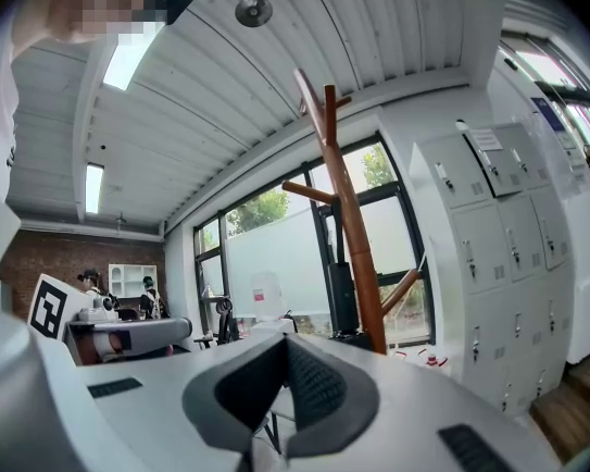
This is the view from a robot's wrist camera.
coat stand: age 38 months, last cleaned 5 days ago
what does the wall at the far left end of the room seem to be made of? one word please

brick

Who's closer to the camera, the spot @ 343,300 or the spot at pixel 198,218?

spot @ 343,300

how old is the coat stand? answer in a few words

38 months

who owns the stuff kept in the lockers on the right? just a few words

can't tell from the photo

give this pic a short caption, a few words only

gripper's view of a room with lockers

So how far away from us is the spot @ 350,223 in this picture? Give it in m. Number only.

0.23

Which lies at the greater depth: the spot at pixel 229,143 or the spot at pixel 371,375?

spot at pixel 229,143

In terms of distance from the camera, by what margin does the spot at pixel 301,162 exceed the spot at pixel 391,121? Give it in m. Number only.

0.72

